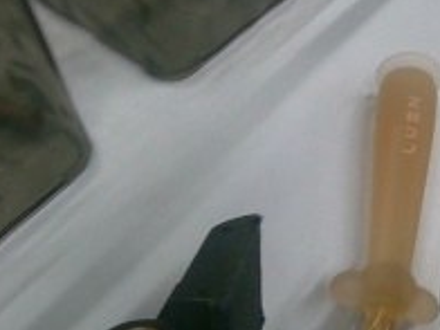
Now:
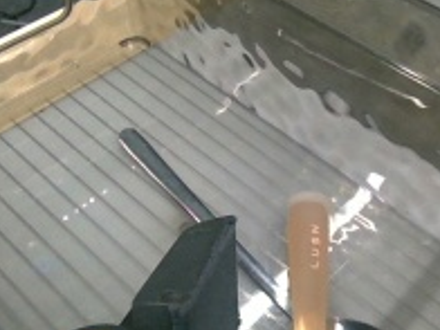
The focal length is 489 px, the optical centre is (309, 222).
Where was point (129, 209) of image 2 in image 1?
out of view
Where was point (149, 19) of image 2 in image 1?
out of view
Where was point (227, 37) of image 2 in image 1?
out of view
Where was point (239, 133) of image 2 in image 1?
out of view
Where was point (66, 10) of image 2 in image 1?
out of view
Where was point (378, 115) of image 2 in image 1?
out of view
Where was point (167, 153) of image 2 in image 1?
out of view
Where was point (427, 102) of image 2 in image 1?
out of view
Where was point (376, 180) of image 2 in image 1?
out of view
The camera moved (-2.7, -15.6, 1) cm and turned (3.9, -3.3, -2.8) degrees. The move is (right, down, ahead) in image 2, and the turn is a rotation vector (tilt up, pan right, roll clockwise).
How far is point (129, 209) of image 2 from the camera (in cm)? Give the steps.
Match in image 1: out of view, so can't triangulate
Depth by eye ≈ 22.5 cm
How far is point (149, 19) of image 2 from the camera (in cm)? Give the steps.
Match in image 1: out of view, so can't triangulate
Depth by eye ≈ 28.2 cm
